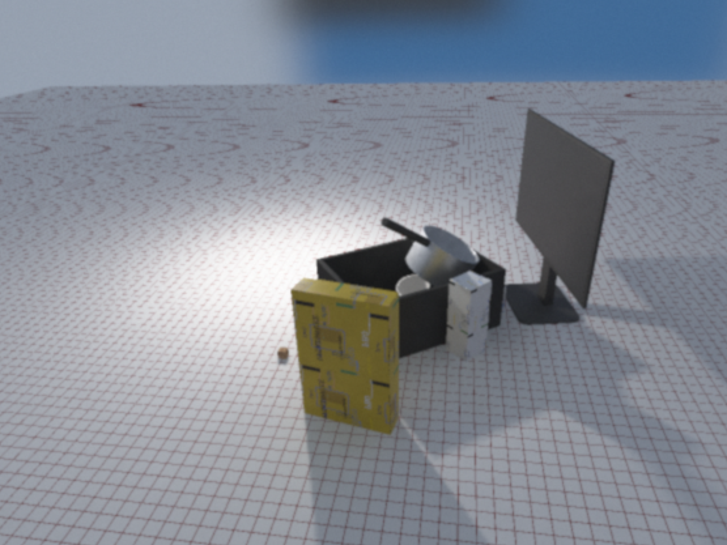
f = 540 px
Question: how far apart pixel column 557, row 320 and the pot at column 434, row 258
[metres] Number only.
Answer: 0.39

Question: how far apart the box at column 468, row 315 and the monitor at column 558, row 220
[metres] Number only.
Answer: 0.35

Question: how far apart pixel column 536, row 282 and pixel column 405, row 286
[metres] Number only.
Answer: 0.43

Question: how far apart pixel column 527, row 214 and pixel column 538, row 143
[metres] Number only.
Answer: 0.21

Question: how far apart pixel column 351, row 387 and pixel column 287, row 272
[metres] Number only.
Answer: 0.77

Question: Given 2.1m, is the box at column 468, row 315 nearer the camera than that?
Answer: yes

